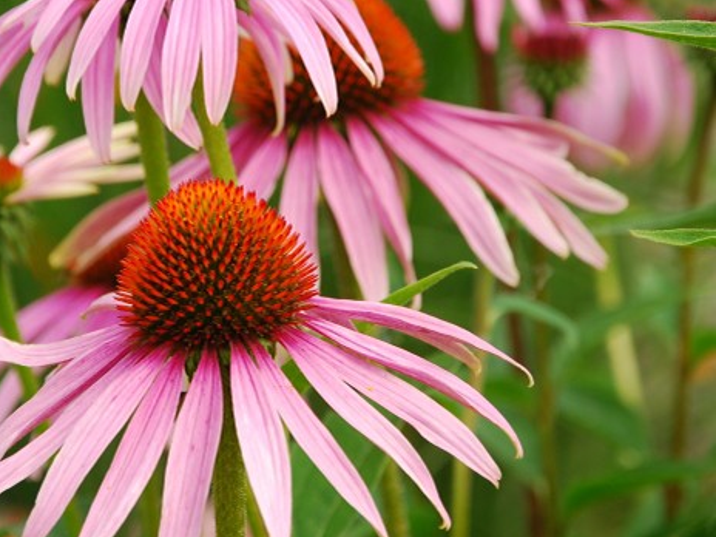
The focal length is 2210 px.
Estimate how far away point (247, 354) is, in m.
0.366
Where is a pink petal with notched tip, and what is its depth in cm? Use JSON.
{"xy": [187, 476], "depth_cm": 34.5}
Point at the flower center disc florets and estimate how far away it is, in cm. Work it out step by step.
Position in the image: (213, 270)
Opposite edges: (119, 281), (310, 258)
Apparent size = sqrt((310 - 119)**2 + (281 - 258)**2) = 192 px
Actual size ~ 3.3 cm
Distance from the camera = focal length * actual size / apparent size = 2210 * 3.3 / 192 = 38.0 cm
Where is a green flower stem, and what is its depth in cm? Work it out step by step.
Position in the image: (687, 300)
Opposite edges: (668, 516), (712, 74)
Apparent size = sqrt((712 - 668)**2 + (516 - 74)**2) = 444 px
Actual size ~ 11.2 cm
Distance from the camera = focal length * actual size / apparent size = 2210 * 11.2 / 444 = 55.7 cm
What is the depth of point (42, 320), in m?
0.496
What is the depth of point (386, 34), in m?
0.471
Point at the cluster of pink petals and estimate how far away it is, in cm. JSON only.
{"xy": [193, 422], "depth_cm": 35.1}
